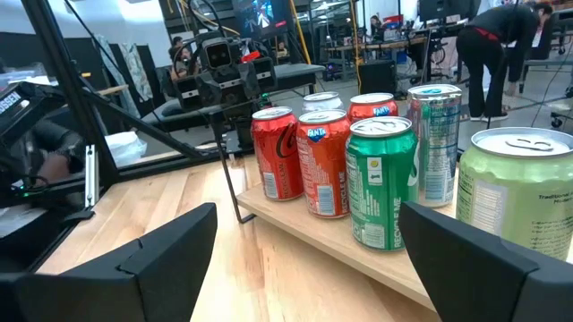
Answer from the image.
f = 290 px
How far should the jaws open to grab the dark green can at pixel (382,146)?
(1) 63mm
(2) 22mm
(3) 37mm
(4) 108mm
(1) 63mm
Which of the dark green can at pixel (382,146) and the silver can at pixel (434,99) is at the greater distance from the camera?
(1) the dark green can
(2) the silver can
(2) the silver can
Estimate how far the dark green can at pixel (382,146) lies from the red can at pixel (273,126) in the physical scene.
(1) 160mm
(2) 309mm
(1) 160mm
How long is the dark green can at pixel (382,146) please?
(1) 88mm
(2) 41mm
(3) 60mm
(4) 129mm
(4) 129mm
